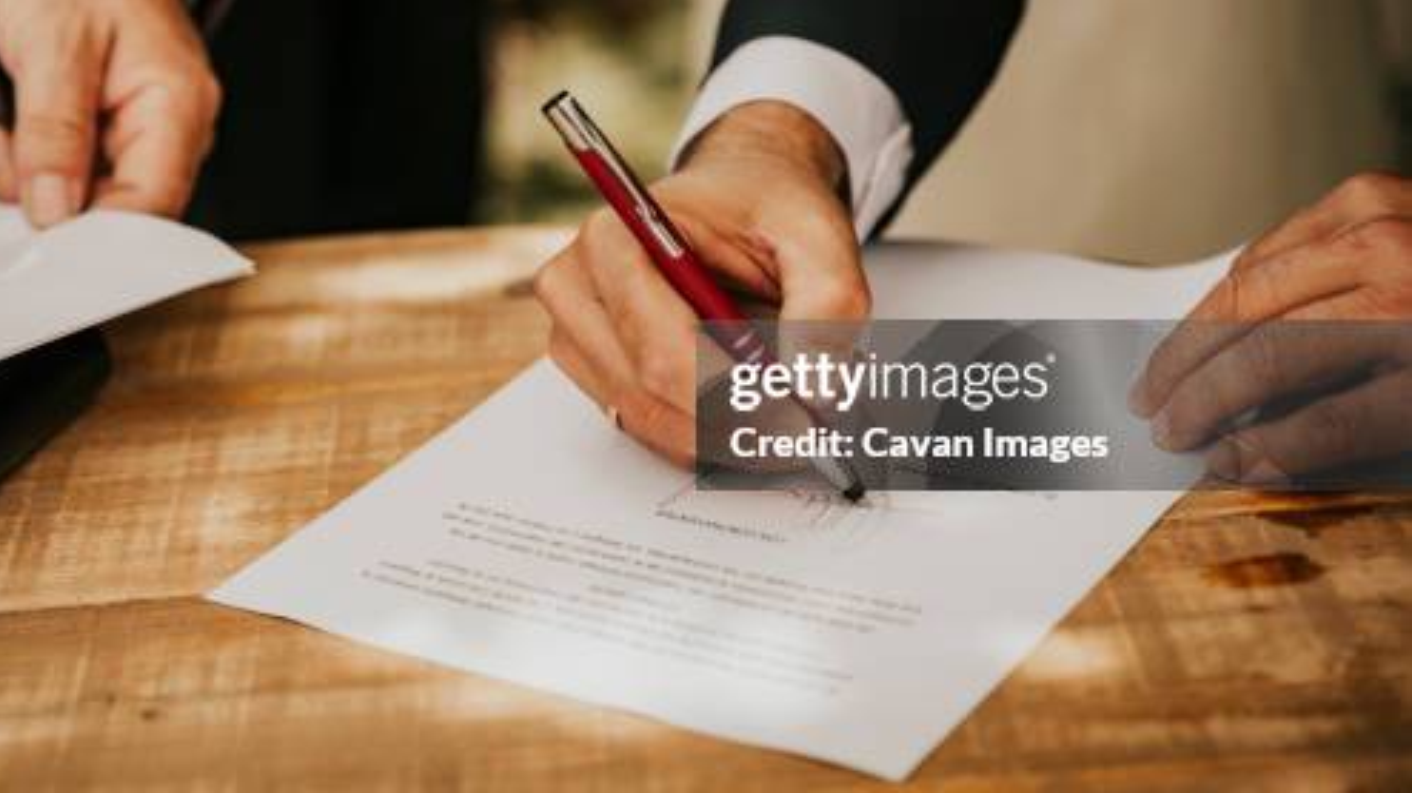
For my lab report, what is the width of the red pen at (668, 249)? approx. 1.0 cm
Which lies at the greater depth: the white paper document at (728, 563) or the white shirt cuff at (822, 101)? the white shirt cuff
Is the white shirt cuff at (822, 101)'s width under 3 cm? no
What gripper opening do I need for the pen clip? approx. 0.6 cm
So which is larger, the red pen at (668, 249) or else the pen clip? the red pen
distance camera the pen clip approx. 71.6 cm
